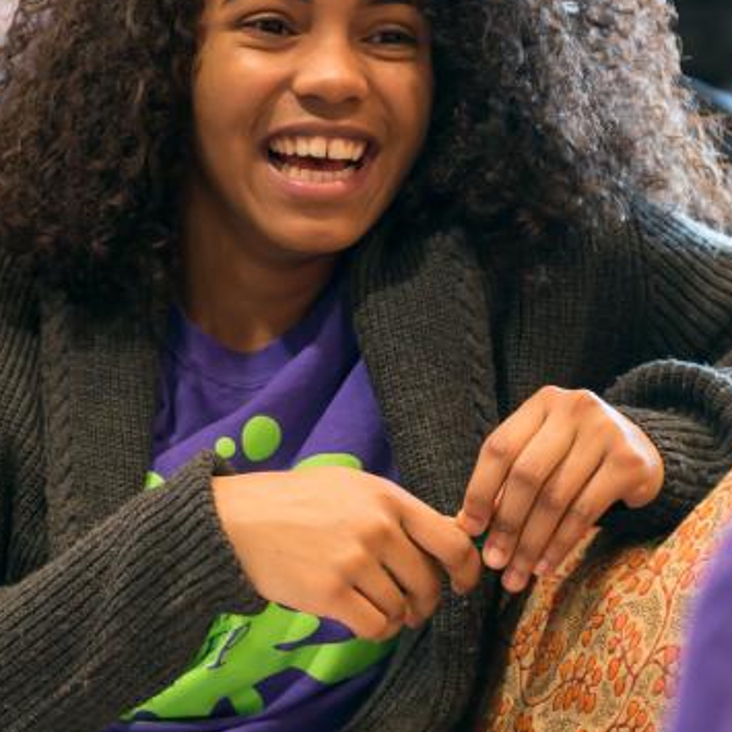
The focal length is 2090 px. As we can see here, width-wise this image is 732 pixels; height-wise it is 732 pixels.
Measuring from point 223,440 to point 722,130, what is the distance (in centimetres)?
70

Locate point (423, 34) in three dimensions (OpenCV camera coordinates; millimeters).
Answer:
(45, -257, 1611)

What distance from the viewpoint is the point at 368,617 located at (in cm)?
130

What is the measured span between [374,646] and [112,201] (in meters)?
0.39

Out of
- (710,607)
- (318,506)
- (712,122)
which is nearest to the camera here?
(710,607)

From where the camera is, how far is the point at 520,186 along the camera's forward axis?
1.61 m

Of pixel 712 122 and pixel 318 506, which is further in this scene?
pixel 712 122

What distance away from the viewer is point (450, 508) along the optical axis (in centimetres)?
148

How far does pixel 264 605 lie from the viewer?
1.36m

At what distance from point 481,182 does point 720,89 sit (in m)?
1.24

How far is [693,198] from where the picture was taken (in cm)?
177

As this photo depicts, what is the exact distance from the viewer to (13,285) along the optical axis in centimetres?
159

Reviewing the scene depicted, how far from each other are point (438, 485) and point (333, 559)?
0.21 metres

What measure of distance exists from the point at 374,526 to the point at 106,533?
189 millimetres

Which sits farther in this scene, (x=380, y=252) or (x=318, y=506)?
(x=380, y=252)

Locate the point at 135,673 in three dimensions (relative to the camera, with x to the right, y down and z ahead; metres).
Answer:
(-0.15, 0.20, 1.35)

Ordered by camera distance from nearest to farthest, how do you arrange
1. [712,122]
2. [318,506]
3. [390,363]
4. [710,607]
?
[710,607], [318,506], [390,363], [712,122]

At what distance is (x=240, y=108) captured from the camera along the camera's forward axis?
159 centimetres

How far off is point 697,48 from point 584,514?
4.91 feet

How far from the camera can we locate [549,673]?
4.83 feet

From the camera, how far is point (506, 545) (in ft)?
4.44

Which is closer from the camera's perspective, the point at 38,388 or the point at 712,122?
the point at 38,388

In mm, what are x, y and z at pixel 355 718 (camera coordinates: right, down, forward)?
(-7, 249, 1483)
